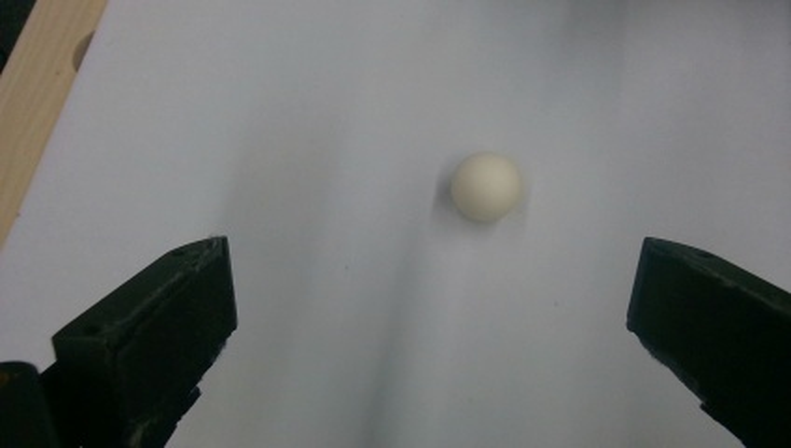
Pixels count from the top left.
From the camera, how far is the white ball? 22.2 centimeters
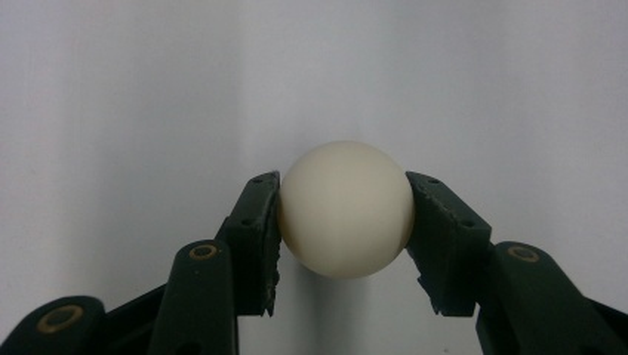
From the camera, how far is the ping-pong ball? 7.2 centimeters
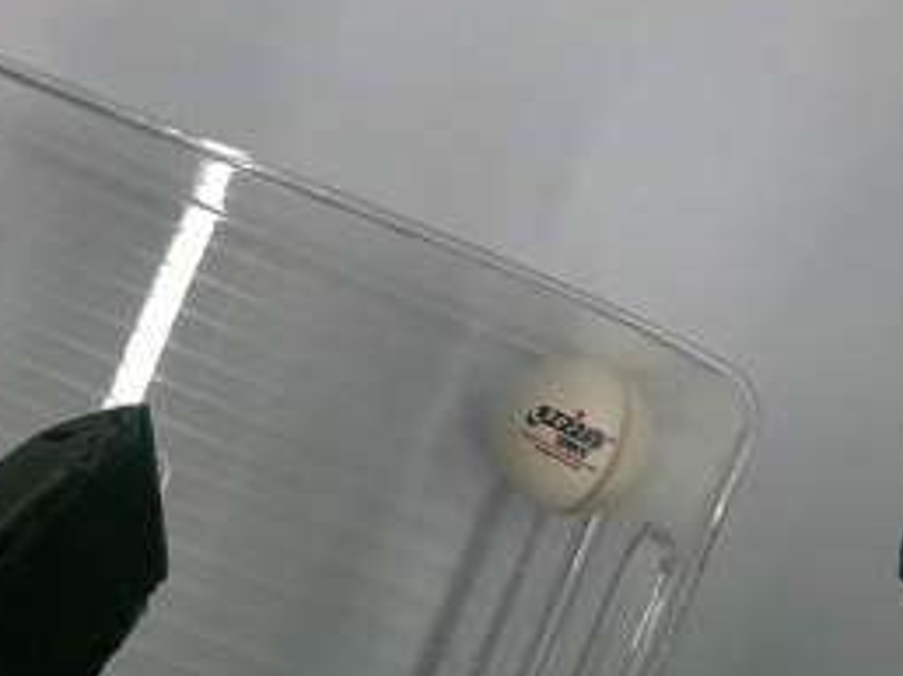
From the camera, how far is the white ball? 17.9 centimeters
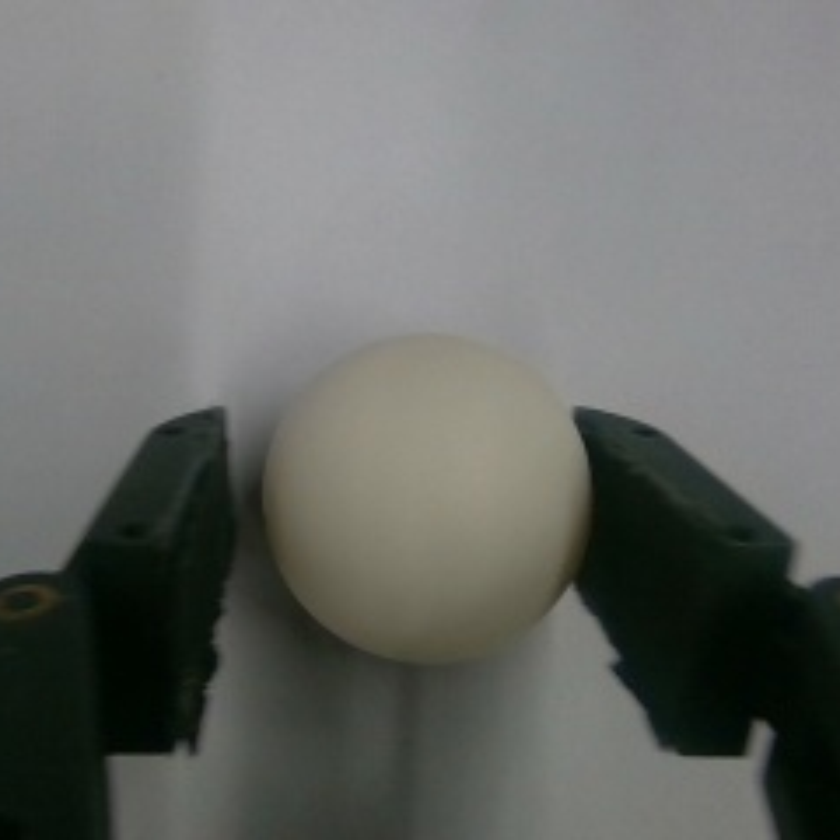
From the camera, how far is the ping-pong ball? 7.5 centimeters
